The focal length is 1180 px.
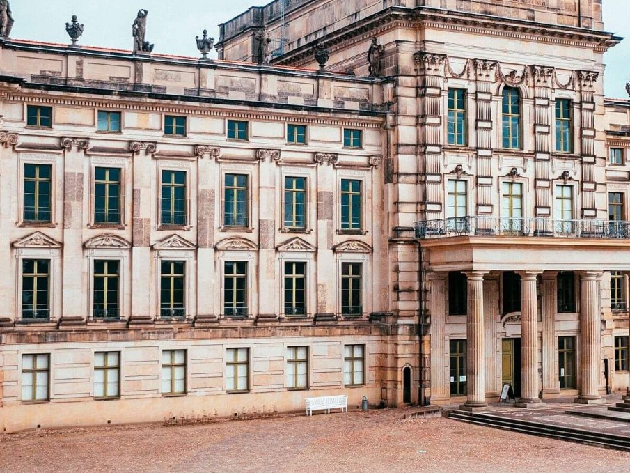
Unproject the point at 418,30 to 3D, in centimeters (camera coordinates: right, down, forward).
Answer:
(409, -819, 4657)

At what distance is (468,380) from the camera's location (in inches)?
1729

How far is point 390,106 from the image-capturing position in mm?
46881

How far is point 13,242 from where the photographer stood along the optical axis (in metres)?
41.1

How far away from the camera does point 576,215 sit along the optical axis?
4884cm

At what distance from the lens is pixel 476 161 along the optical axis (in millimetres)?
47242

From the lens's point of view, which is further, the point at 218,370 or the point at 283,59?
the point at 283,59

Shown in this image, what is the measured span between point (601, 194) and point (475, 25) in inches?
361

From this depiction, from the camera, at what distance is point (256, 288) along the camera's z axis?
4482 centimetres

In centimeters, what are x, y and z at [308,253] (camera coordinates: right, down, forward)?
(-26, 65, 4572)

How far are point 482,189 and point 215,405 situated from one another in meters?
13.6

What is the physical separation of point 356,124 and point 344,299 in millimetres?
6909

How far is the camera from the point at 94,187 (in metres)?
42.4

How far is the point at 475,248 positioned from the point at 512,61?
29.2 ft

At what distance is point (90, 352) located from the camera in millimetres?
42035

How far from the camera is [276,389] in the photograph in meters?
44.9

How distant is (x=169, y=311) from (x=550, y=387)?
15.9 meters

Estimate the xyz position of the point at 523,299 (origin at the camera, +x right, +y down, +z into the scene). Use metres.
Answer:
(7.97, 2.42, 44.52)

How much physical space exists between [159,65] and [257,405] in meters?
13.1

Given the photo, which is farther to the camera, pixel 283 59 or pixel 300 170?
pixel 283 59

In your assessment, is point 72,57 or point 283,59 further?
point 283,59
